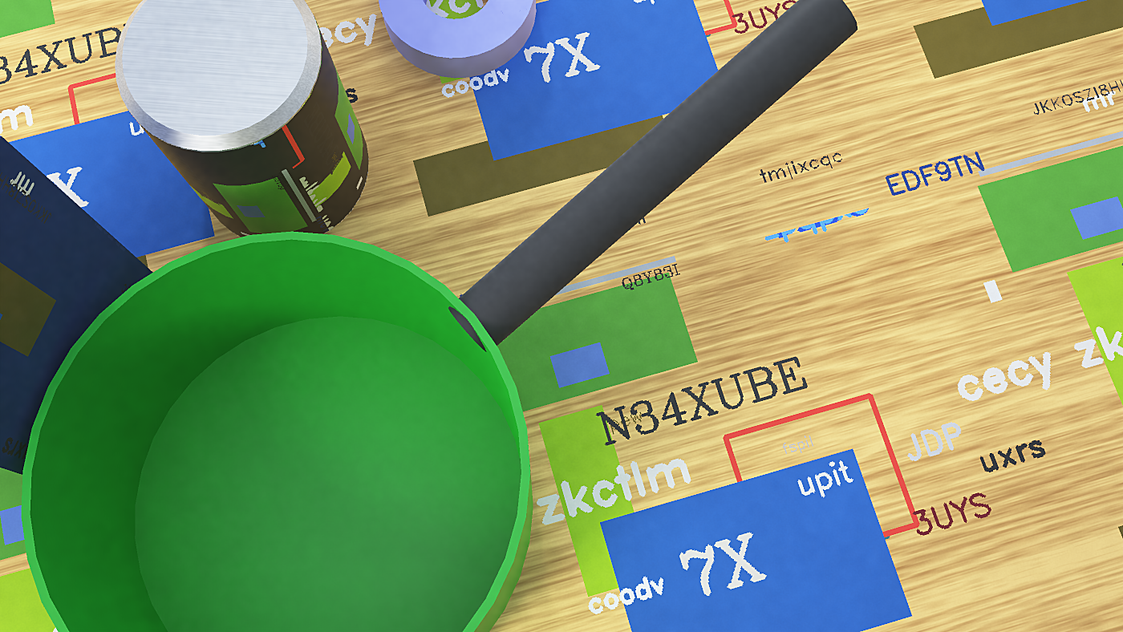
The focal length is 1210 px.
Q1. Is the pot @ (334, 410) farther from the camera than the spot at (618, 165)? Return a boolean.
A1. True

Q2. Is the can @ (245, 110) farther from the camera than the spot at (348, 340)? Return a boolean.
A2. False

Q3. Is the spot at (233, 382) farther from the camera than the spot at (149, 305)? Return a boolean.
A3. True

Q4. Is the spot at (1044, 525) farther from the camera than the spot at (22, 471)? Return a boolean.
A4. True

